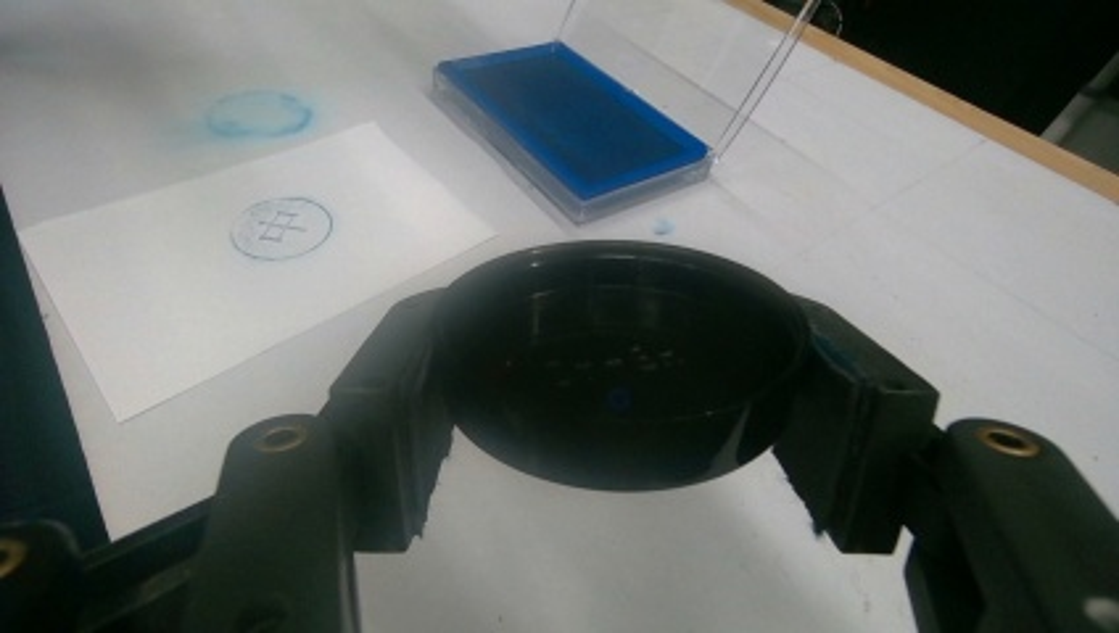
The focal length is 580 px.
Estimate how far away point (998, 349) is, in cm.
24.4
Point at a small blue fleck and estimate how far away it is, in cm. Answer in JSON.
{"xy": [257, 112], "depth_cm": 29.0}
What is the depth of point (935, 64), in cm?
156.7
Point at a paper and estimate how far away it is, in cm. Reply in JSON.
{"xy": [175, 301], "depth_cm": 20.5}
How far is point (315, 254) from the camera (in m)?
0.229
